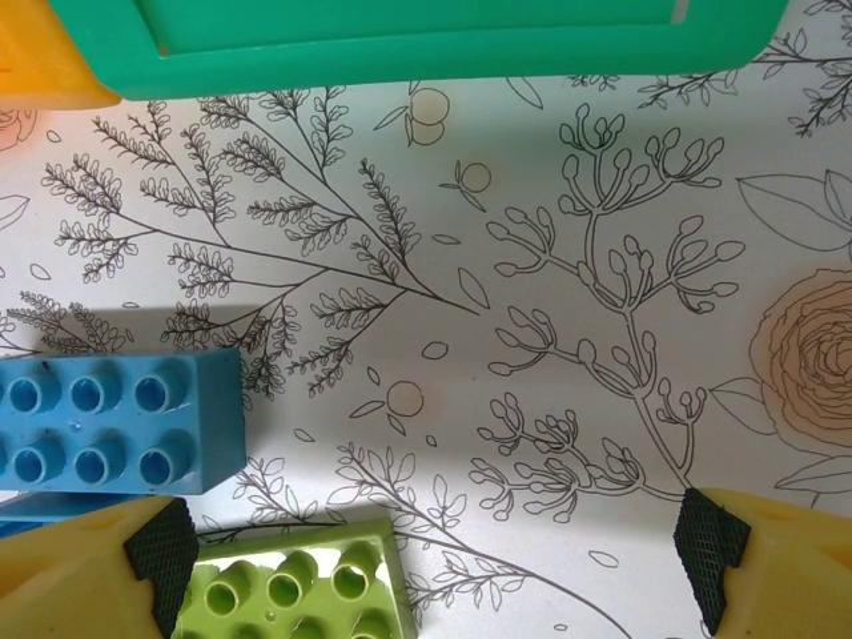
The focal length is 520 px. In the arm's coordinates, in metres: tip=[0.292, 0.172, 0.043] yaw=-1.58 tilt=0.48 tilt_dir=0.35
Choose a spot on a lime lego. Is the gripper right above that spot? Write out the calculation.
Lime lego: pixel (300, 586)
Going straight down, the gripper lands at: (458, 468)
Gap right in the picture ≈ -0.034 m
Gap up in the picture ≈ -0.023 m
Picture right, in the arm's axes = (cos(yaw), sin(yaw)) = (cos(-1.58), sin(-1.58)) = (-0.009, -1.000)
Picture up, in the arm's axes = (-sin(yaw), cos(yaw)) = (1.000, -0.009)
Move = gap right × picture right + gap up × picture up = -0.034 × (-0.009, -1.000) + (-0.023) × (1.000, -0.009) = (-0.023, 0.034) m
Target = tip + move = (0.292, 0.172) + (-0.023, 0.034) = (0.269, 0.206) m
Distance to move = √((-0.023)² + 0.034²) = 0.041 m
Lined up (within 0.02 m)? 0.041 ≥ 0.02, so no
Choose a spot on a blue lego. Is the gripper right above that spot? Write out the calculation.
Blue lego: pixel (120, 420)
Going straight down, the gripper lands at: (458, 468)
Gap right in the picture ≈ -0.074 m
Gap up in the picture ≈ 0.015 m
Picture right, in the arm's axes = (cos(yaw), sin(yaw)) = (cos(-1.58), sin(-1.58)) = (-0.009, -1.000)
Picture up, in the arm's axes = (-sin(yaw), cos(yaw)) = (1.000, -0.009)
Move = gap right × picture right + gap up × picture up = -0.074 × (-0.009, -1.000) + 0.015 × (1.000, -0.009) = (0.016, 0.074) m
Target = tip + move = (0.292, 0.172) + (0.016, 0.074) = (0.308, 0.246) m
Distance to move = √(0.016² + 0.074²) = 0.076 m
Lined up (within 0.02 m)? 0.076 ≥ 0.02, so no
